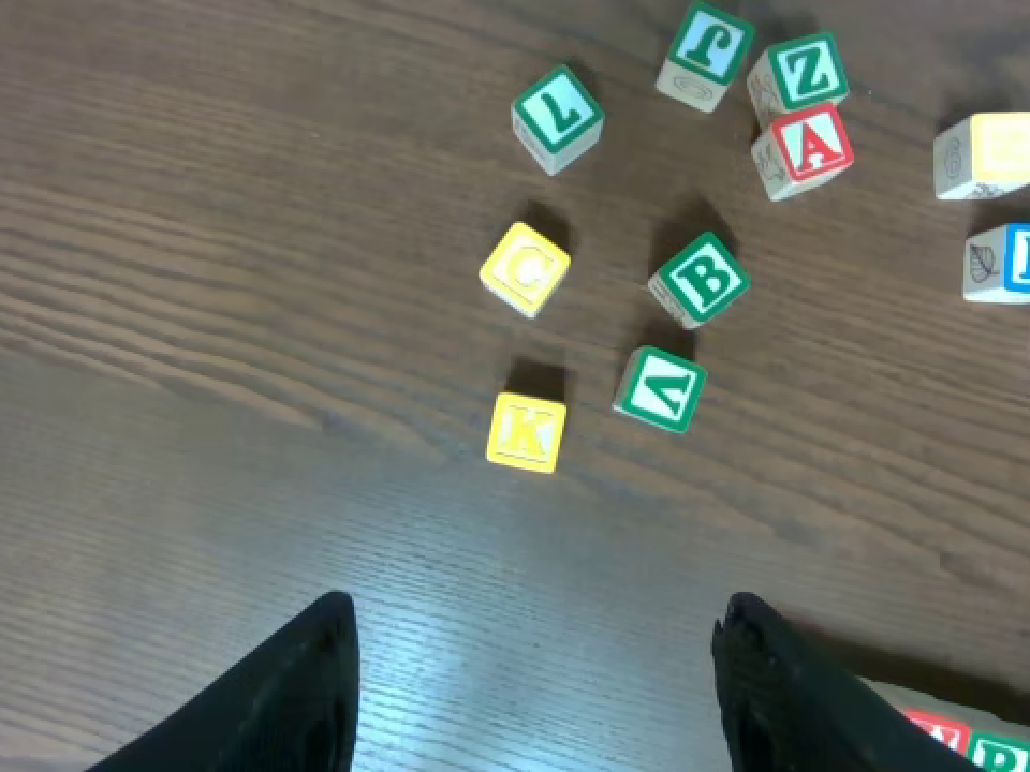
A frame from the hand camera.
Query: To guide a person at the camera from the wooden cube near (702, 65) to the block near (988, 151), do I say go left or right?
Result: right
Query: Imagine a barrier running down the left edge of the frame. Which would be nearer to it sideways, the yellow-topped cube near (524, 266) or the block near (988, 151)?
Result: the yellow-topped cube
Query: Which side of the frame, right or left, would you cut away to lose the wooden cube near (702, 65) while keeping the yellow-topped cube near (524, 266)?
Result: right
